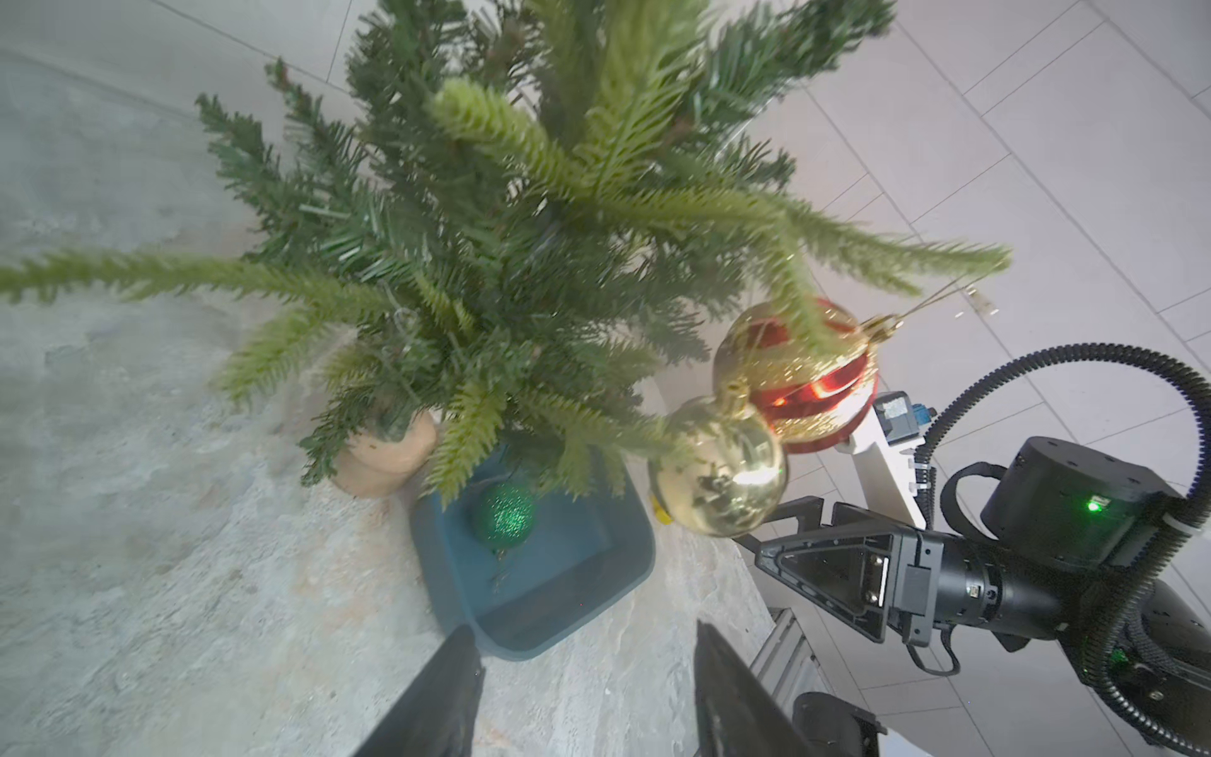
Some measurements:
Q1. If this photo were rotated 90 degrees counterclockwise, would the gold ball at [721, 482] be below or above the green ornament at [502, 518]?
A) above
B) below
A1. A

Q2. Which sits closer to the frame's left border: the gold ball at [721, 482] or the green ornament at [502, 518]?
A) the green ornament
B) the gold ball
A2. A

